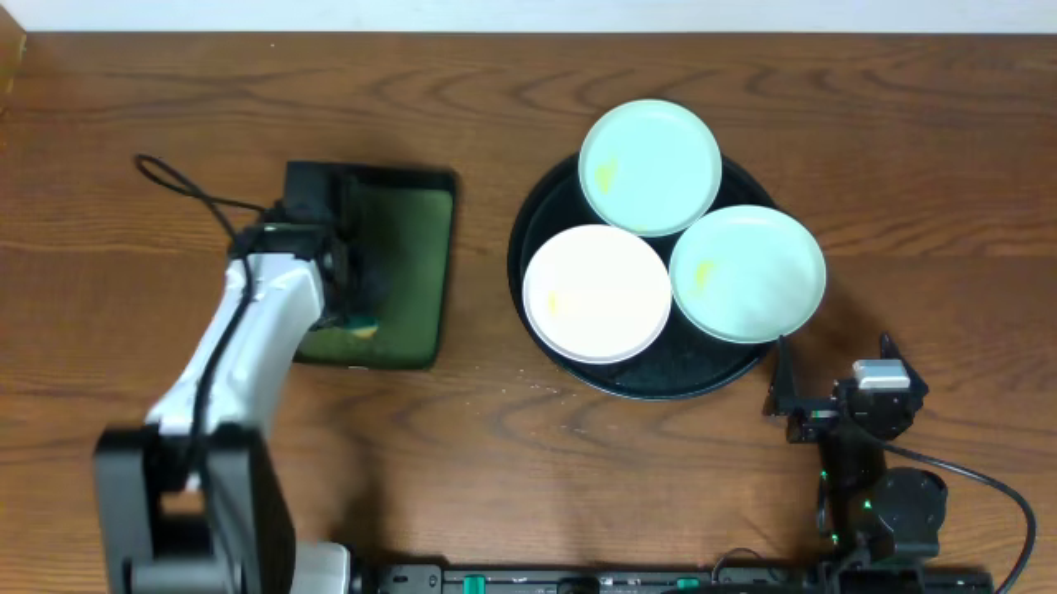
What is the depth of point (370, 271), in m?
0.777
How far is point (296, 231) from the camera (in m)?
0.598
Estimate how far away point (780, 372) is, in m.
0.722
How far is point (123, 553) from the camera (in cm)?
43.0
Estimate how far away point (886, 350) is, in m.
0.741
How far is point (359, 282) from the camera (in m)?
0.749
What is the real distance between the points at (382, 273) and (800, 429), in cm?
43.8
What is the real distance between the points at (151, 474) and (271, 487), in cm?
7.4
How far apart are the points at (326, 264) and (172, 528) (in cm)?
22.7
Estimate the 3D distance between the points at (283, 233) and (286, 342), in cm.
10.0
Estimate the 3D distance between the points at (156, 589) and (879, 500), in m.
0.515
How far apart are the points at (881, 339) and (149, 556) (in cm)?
66.2
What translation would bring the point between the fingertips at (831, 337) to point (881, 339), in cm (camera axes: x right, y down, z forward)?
4.7, 0.1, -0.6
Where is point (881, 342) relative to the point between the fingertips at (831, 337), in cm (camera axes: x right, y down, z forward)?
4.7, 0.5, -0.5
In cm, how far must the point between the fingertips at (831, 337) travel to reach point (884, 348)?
5.1
